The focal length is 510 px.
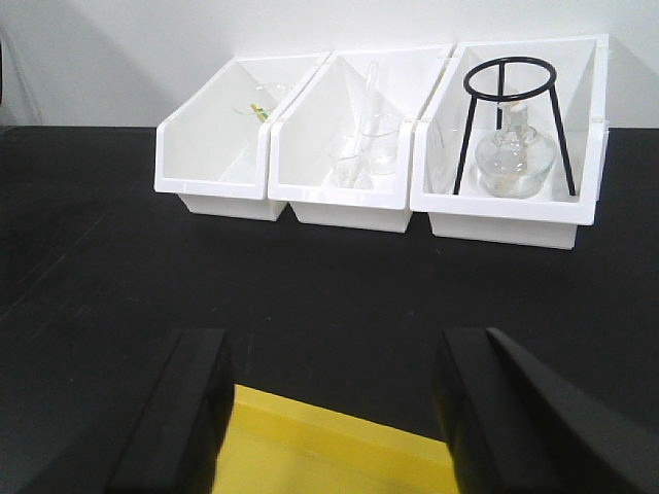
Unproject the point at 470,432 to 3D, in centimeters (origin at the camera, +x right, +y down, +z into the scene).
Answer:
(2.4, 3.5, 8.8)

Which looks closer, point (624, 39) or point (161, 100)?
point (624, 39)

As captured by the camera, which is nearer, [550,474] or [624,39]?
[550,474]

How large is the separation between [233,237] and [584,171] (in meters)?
0.372

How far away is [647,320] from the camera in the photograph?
0.401 metres

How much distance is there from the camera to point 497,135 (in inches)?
19.96

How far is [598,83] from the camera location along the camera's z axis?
459 millimetres

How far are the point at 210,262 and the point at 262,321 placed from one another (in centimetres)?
12.0

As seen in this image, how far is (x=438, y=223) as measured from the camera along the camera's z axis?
50.2 cm

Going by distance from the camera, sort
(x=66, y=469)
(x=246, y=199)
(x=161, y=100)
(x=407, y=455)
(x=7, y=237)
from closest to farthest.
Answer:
(x=66, y=469), (x=407, y=455), (x=246, y=199), (x=7, y=237), (x=161, y=100)

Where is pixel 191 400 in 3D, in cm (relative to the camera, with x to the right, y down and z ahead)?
(-2.4, 2.9, 8.7)

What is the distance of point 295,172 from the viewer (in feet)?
1.850

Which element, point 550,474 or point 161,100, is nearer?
point 550,474

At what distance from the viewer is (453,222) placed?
0.491 m

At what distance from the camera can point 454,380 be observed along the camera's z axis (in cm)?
9.7

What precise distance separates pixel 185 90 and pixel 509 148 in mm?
514

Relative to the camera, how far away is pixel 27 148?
3.054ft

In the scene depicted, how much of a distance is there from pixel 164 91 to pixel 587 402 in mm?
832

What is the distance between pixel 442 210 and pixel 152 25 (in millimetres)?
526

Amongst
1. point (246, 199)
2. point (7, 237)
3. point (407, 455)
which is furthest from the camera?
point (7, 237)

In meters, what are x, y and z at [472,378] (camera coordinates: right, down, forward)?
(0.027, 0.028, 0.095)

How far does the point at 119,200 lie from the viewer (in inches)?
28.31

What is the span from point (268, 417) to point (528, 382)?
1.058 ft
